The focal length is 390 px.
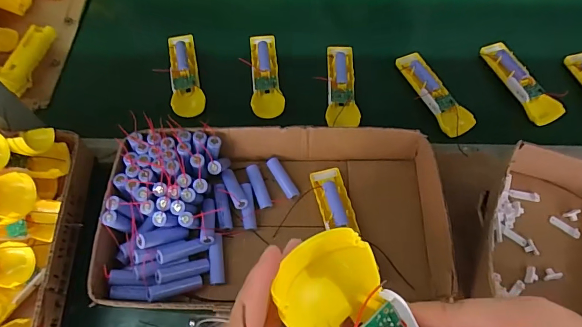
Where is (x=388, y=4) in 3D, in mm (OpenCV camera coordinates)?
(255, -416, 1014)

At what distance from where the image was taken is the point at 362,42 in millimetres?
1070

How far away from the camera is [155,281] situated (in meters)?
0.46

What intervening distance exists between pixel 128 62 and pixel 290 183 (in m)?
0.52

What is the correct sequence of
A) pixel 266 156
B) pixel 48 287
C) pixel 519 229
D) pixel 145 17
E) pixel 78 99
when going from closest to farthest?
pixel 48 287 → pixel 519 229 → pixel 266 156 → pixel 78 99 → pixel 145 17

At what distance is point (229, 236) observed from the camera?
0.52 meters

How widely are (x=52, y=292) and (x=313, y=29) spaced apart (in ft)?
2.90

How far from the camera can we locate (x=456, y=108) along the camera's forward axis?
0.60 meters

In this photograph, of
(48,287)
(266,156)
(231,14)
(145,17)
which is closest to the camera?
(48,287)

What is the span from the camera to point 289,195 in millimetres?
543

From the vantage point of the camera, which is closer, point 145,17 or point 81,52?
point 81,52

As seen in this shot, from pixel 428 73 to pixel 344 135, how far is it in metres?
0.20

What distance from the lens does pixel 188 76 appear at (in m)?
0.62

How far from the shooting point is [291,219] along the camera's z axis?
0.53 m

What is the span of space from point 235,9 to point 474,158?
711 mm

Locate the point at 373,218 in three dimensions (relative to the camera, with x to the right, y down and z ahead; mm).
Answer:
(113, 76, 533)

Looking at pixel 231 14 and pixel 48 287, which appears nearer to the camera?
pixel 48 287

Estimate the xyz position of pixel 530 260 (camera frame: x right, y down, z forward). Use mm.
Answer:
(285, 116, 464)

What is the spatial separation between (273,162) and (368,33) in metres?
0.65

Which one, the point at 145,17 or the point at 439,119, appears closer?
the point at 439,119

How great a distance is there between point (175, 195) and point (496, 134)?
56.8cm

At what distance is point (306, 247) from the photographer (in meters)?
0.19

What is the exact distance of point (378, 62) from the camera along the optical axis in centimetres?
107.8
